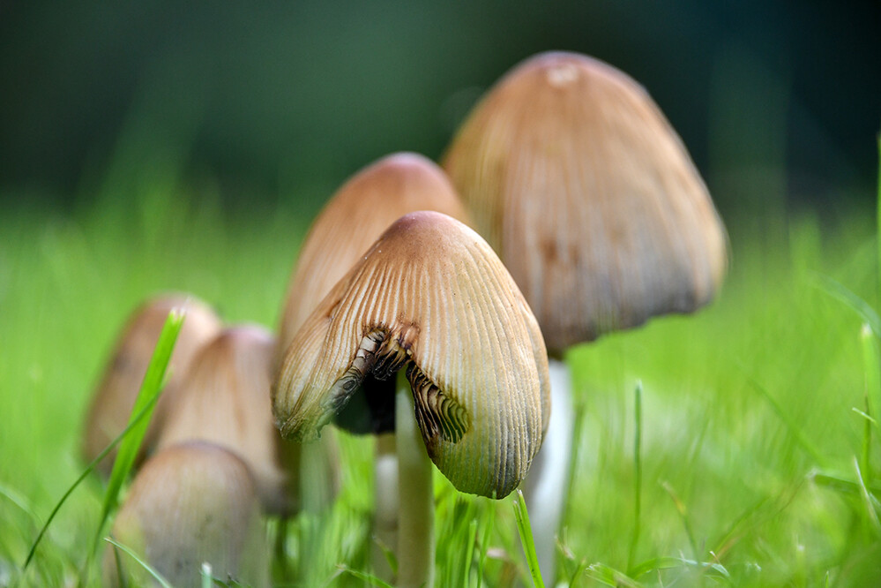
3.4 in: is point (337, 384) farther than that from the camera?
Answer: yep
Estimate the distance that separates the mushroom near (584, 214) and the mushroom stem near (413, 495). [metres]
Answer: It's about 0.043 m.
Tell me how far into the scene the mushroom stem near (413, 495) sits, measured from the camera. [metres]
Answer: I'd estimate 0.144 m.
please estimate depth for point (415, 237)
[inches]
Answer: It's roughly 5.2 in from the lens.
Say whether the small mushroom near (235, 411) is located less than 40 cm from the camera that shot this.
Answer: yep
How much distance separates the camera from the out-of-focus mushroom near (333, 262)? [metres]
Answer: Looks like 0.150 m.
